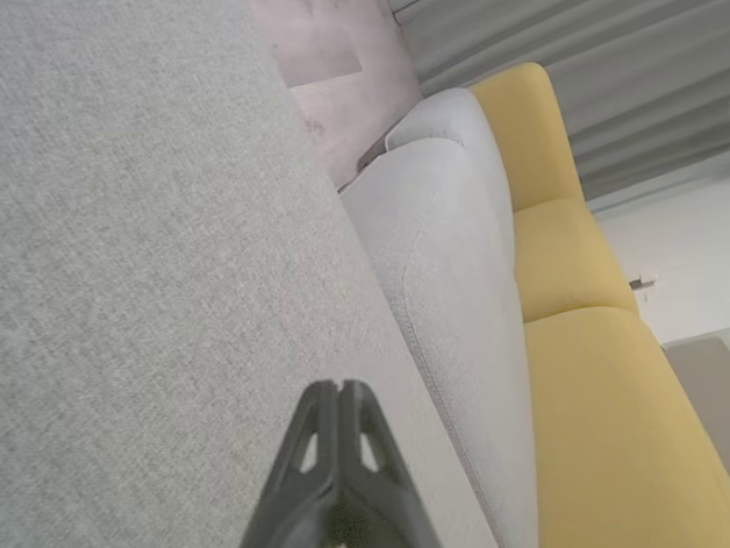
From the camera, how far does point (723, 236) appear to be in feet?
7.126

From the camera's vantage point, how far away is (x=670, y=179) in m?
2.882

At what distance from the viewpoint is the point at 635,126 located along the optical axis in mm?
3225

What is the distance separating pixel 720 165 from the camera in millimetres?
2800

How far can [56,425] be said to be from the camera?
0.135m

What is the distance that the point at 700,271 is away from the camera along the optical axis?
2038 mm
